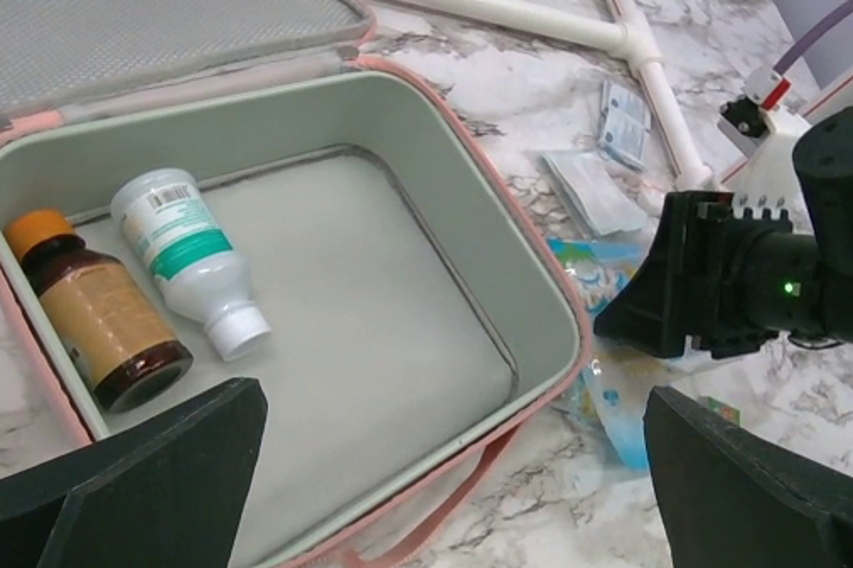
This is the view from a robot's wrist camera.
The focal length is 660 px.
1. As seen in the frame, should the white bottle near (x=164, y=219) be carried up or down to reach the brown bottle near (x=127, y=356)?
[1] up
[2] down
[2]
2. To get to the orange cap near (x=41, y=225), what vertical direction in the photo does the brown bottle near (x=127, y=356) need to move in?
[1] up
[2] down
[1]
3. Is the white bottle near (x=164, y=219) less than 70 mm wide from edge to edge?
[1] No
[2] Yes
[2]
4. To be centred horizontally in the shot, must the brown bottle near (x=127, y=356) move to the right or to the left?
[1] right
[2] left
[1]
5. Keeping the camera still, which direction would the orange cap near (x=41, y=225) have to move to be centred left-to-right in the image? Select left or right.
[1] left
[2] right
[2]
